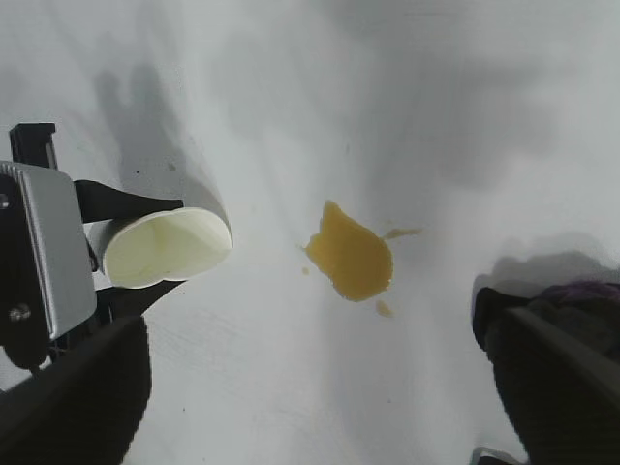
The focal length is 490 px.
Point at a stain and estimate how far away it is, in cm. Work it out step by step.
Pixel: (351, 258)
Edges: (317, 233), (387, 286)
Span in the image = √((387 - 317)² + (286 - 233)²) = 88 px
Real span ≈ 5.2 cm
Depth = focal length × real span / span in the image = 490 × 5.2 / 88 = 29.0 cm
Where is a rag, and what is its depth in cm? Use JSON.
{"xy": [587, 290], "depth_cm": 21.0}
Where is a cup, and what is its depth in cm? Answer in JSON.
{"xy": [166, 247], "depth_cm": 28.9}
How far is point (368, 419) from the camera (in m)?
0.304
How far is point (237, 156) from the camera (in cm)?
32.0
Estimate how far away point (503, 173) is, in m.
0.236
